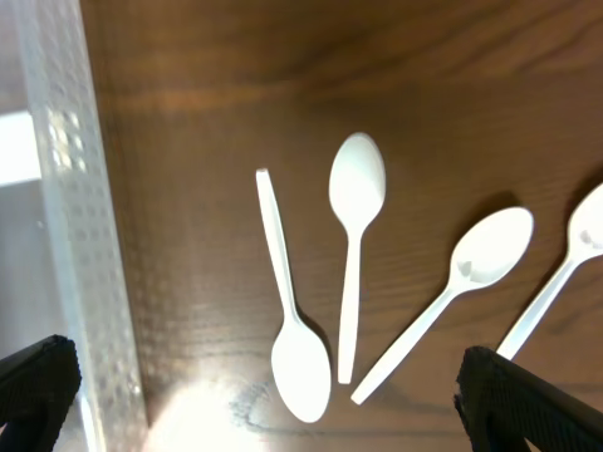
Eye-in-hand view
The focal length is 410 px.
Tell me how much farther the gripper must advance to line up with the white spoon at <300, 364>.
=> 14.2cm.
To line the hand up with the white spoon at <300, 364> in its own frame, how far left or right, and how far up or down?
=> 2.3cm to the right; 13.2cm down.
